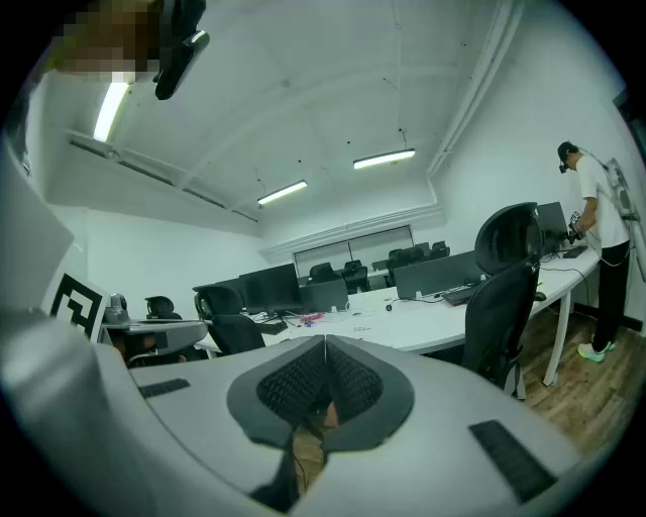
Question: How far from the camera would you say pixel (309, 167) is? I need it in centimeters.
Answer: About 301.3 centimeters

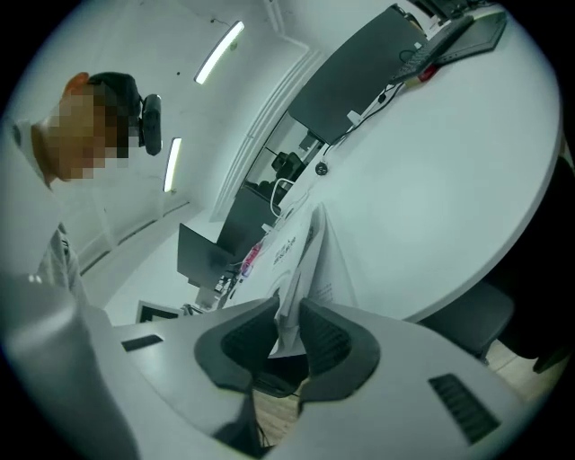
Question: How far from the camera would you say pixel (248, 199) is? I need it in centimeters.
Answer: About 64.4 centimeters

